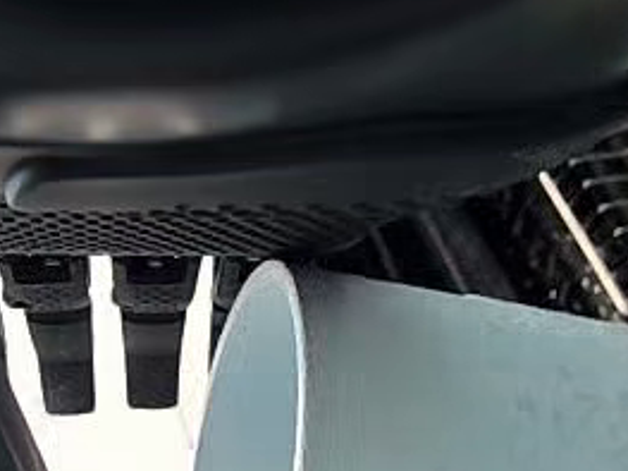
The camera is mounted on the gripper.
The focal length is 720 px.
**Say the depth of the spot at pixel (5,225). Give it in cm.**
About 8.1 cm.

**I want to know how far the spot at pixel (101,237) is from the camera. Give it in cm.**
About 8.5 cm.

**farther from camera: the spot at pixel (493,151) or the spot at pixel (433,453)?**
The spot at pixel (433,453).

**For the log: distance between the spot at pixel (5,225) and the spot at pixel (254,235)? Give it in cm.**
About 3.1 cm.

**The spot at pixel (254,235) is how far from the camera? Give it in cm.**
About 9.2 cm.

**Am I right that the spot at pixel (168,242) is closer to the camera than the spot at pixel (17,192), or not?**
No.

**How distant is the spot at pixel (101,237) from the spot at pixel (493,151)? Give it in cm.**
About 4.3 cm.

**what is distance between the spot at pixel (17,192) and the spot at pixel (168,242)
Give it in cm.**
About 3.8 cm.

